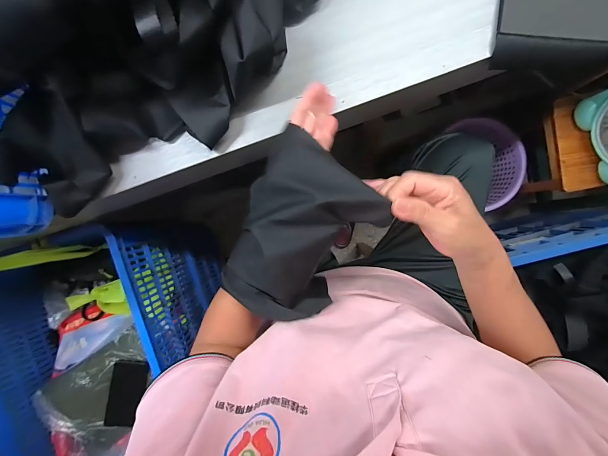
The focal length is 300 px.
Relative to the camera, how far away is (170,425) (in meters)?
0.254

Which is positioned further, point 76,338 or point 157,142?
point 76,338

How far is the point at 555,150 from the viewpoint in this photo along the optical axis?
0.722 m

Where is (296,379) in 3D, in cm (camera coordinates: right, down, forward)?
(-0.7, 14.1, 27.7)

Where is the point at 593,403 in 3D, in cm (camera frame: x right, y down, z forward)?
(26.7, 16.3, 27.6)

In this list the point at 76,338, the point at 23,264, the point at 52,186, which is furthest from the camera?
the point at 76,338

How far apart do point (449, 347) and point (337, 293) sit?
15.5cm

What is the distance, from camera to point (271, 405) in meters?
0.245

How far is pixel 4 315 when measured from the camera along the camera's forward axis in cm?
71.1

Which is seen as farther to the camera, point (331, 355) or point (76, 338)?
point (76, 338)

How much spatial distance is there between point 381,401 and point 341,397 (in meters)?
0.036

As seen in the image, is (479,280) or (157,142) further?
(157,142)

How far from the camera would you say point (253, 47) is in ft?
1.144

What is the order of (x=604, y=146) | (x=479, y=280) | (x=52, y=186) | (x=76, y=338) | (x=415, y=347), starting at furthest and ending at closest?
(x=76, y=338), (x=604, y=146), (x=52, y=186), (x=479, y=280), (x=415, y=347)

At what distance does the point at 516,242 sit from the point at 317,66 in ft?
2.485

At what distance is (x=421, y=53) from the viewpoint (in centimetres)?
43.2

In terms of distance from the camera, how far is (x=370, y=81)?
441mm

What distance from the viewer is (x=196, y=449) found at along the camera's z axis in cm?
21.9

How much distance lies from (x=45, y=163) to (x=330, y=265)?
19.00 inches

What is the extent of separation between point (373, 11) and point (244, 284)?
424mm

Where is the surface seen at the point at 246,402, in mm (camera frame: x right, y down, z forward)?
(-49, 151, 258)

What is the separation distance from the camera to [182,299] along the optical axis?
828mm

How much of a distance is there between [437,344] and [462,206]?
142 millimetres
